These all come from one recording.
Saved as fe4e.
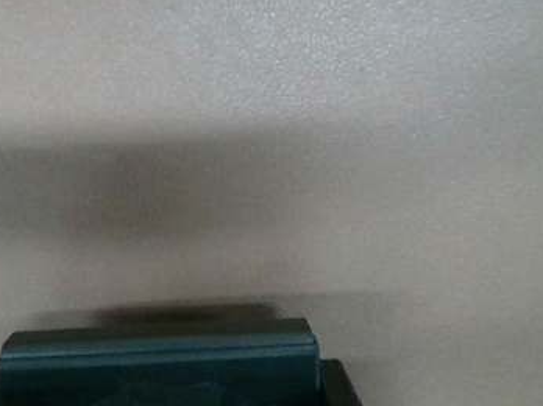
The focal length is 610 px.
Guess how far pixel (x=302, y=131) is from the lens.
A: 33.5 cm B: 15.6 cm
B
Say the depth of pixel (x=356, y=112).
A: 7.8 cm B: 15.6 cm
B
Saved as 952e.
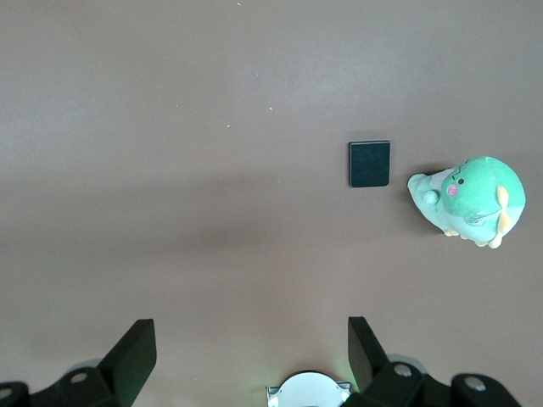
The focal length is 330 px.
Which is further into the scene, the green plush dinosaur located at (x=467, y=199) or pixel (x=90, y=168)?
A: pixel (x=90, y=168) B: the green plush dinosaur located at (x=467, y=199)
A
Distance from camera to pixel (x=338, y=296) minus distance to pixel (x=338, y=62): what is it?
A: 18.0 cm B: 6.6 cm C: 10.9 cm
C
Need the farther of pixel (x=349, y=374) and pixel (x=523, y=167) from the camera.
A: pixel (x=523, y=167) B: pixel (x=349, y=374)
B
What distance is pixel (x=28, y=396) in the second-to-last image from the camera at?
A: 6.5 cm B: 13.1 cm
B
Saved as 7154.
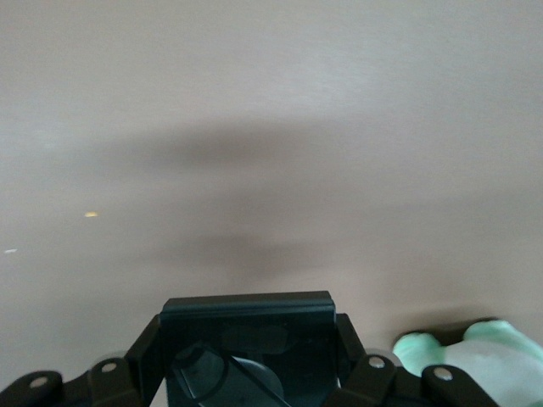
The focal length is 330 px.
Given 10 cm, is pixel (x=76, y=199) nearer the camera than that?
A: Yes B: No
B
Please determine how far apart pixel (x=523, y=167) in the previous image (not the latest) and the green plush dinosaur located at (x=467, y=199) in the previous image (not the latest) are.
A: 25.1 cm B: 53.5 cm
A
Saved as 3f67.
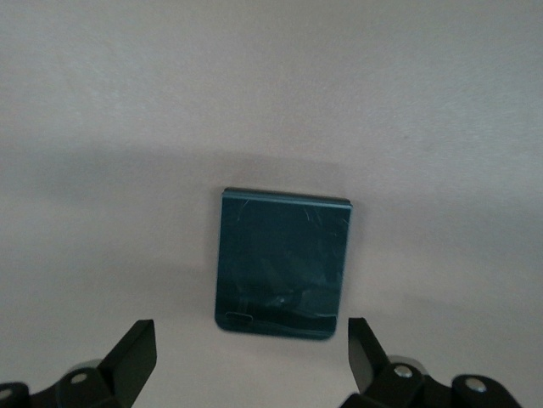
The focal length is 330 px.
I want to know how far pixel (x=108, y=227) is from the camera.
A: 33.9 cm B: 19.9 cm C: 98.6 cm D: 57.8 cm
B
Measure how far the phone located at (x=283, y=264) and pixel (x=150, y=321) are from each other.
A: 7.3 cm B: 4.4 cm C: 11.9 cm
A
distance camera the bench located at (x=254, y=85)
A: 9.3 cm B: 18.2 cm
B
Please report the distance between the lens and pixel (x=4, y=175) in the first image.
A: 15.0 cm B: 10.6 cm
A
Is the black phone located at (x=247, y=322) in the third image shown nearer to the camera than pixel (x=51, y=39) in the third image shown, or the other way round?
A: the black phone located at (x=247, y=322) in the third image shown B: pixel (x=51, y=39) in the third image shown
A
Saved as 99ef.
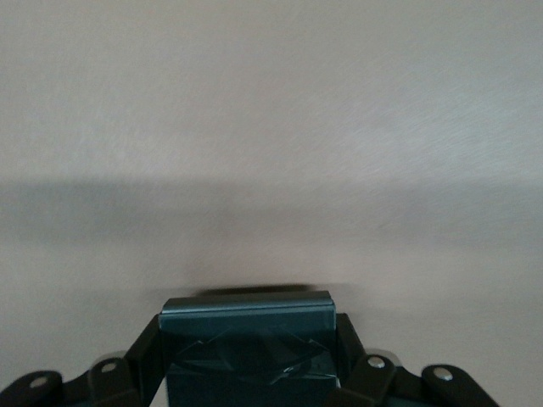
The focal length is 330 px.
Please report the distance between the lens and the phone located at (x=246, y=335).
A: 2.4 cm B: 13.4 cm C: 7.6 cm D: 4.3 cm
B
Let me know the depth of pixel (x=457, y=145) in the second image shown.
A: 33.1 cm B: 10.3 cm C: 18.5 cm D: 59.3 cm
D
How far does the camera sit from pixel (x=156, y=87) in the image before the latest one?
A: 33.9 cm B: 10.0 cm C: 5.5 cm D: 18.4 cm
D
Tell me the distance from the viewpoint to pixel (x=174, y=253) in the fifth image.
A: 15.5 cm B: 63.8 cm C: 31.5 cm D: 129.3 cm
A
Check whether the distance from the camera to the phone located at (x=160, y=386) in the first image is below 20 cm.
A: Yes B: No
A
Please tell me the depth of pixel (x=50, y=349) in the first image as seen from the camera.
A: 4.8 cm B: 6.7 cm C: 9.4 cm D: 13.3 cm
D
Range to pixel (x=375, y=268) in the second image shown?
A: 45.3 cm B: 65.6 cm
B
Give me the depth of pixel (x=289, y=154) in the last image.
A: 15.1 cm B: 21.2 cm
A
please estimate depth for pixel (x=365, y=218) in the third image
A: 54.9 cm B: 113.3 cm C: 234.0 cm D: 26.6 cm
D
